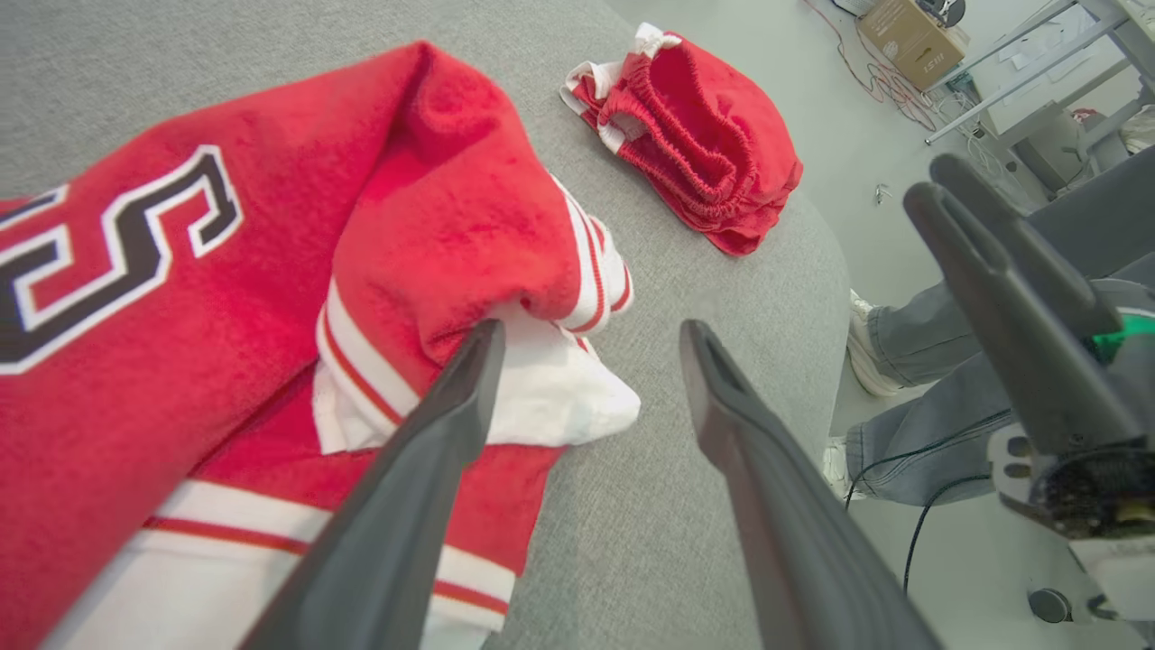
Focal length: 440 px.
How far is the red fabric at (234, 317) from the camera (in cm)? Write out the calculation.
Physical span ≈ 10.8 cm
Endpoints: (149, 131), (320, 506)
Apparent span = sqrt((320 - 149)^2 + (506 - 131)^2) = 412 px
Distance = focal length * physical span / apparent span = 440 * 10.8 / 412 = 11.5 cm
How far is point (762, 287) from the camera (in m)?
0.288
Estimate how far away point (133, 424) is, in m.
0.096
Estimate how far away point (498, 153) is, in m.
0.106
